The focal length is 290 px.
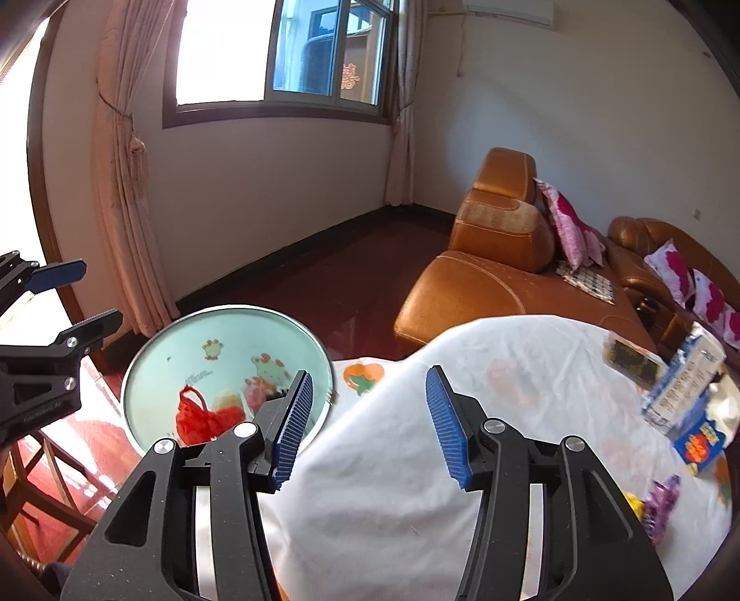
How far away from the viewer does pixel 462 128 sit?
2075 millimetres

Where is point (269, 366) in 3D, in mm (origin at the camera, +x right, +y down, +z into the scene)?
(-130, 85, 364)

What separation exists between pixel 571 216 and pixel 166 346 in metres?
1.556

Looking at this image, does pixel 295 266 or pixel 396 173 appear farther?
pixel 396 173

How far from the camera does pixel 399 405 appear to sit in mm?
216

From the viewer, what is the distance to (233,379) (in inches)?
14.36

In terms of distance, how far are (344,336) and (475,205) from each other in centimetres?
79.5

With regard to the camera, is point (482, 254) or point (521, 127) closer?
point (482, 254)

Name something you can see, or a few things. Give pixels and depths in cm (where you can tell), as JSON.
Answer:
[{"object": "wooden chair", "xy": [42, 481]}, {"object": "red plastic bag", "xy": [199, 416], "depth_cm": 26.5}, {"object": "round pale-green basin", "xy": [185, 338], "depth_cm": 29.8}, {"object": "milk carton", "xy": [685, 379]}, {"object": "brown leather sofa", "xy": [490, 278], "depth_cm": 90.4}, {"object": "blue snack packet", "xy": [699, 444]}]

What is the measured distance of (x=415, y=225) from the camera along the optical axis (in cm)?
253.3

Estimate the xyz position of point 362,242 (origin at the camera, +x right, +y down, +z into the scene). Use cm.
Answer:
(-2.9, -45.8, 211.1)

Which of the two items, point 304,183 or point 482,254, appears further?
point 304,183

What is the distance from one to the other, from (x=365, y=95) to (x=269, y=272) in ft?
5.287

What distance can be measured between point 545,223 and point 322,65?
62.33 inches

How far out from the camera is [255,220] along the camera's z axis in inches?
53.43

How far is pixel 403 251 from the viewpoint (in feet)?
6.734

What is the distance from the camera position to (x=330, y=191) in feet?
5.892

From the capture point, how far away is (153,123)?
26.21 inches
